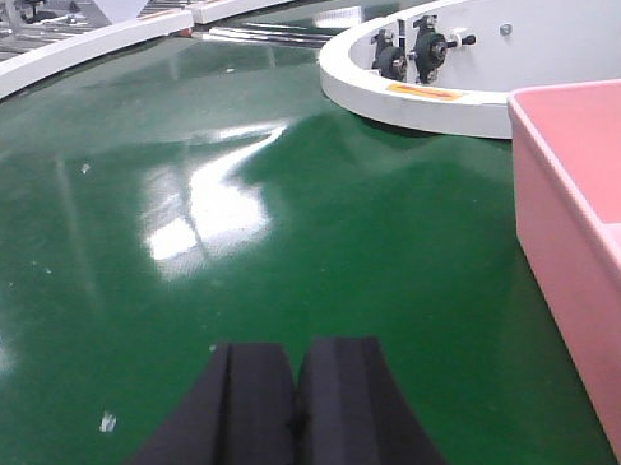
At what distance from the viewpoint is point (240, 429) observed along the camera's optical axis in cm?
9.6

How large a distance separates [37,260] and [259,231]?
0.576ft

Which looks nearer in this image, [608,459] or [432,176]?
[608,459]

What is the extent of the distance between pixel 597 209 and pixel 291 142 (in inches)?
12.71

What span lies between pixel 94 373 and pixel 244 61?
2.371 feet

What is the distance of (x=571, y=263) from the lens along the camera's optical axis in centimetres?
30.8

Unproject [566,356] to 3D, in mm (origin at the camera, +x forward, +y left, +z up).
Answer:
(338, -134, -65)

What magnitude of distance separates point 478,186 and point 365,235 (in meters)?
0.113

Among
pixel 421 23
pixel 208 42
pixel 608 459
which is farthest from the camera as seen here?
pixel 208 42

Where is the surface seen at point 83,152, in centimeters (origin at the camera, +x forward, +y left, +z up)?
(70.6, 25.6, 9.1)

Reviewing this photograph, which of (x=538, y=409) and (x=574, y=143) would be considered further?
(x=574, y=143)

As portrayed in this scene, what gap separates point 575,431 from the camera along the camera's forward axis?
11.62 inches

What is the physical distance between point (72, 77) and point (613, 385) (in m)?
0.986

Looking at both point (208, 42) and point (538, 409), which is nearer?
point (538, 409)

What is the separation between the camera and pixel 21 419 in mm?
340

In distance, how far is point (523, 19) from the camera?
106.5 centimetres

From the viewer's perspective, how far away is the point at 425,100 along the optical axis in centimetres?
61.2

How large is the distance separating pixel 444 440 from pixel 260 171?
1.169 feet

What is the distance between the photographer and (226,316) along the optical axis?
0.402 metres

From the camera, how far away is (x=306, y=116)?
28.65 inches

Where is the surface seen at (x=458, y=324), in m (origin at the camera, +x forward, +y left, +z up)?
(0.370, -0.086, -0.053)

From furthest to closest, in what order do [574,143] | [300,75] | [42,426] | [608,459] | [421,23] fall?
[421,23] → [300,75] → [574,143] → [42,426] → [608,459]

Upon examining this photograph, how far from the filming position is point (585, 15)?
1038 millimetres
